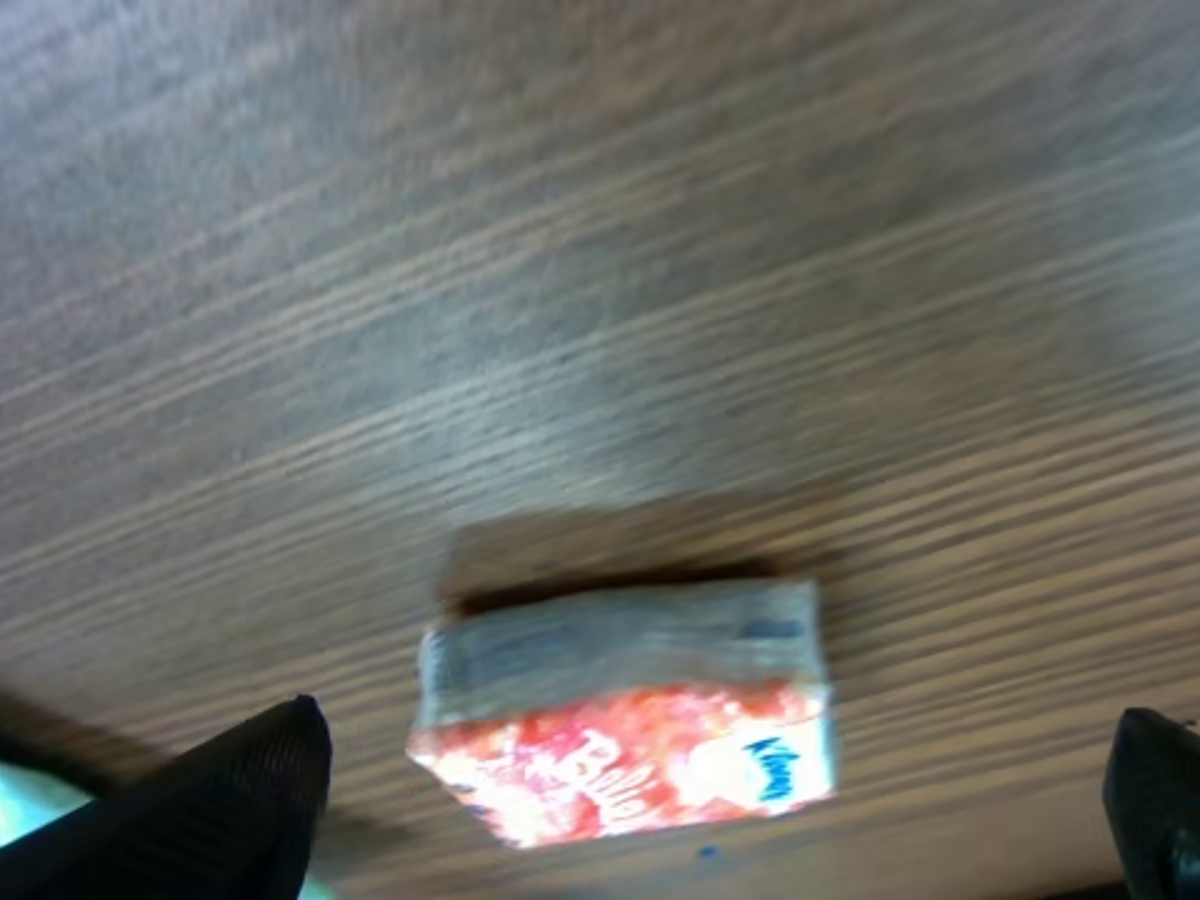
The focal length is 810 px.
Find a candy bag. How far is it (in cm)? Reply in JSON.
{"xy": [628, 703], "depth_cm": 13.5}
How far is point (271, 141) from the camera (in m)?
0.099
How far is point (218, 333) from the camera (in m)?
0.115
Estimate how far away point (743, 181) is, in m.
0.106
